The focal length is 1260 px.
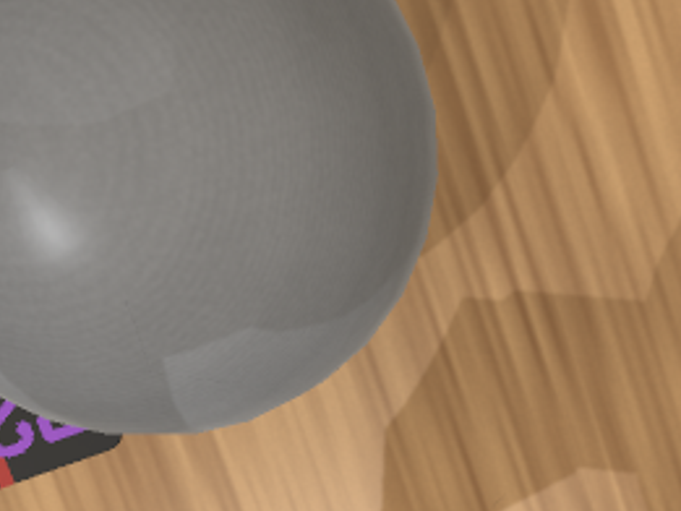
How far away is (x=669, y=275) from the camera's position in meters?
0.170

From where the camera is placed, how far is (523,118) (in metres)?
0.174

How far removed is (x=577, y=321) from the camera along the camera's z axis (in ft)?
0.571

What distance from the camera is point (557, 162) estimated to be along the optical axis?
0.173 meters

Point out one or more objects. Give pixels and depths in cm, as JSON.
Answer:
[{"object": "ball", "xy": [136, 139], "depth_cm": 12.0}]

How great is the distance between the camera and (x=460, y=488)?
181mm

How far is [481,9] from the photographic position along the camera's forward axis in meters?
0.175
